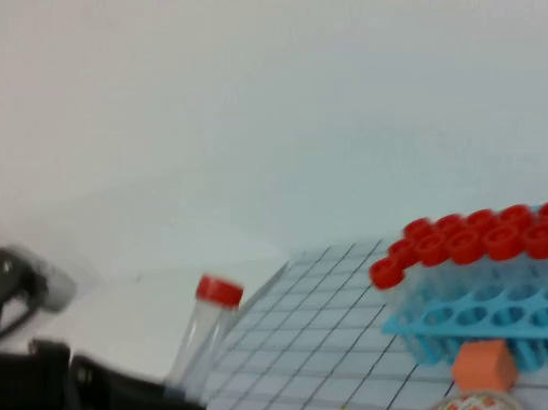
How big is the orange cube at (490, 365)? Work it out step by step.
True size ≈ 4.3 cm
Opposite edges: (454, 365), (515, 365)
Size in the image = 515 - 454 = 61 px
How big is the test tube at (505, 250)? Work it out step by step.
True size ≈ 4.2 cm
Opposite edges: (497, 227), (517, 283)
Size in the image = √((517 - 497)² + (283 - 227)²) = 59 px
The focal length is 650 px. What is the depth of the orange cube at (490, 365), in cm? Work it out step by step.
Distance from the camera = focal length × true size / size in the image = 650 × 4.3 / 61 = 45.8 cm
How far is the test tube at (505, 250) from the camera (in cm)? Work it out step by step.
Distance from the camera = focal length × true size / size in the image = 650 × 4.2 / 59 = 46.3 cm
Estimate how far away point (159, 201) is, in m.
1.100
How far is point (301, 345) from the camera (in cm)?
70.7
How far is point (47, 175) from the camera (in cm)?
122.6
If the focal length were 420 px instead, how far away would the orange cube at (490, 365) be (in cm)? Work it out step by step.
Distance from the camera = focal length × true size / size in the image = 420 × 4.3 / 61 = 29.6 cm
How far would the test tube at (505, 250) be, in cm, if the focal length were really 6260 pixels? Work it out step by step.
Distance from the camera = focal length × true size / size in the image = 6260 × 4.2 / 59 = 445.6 cm
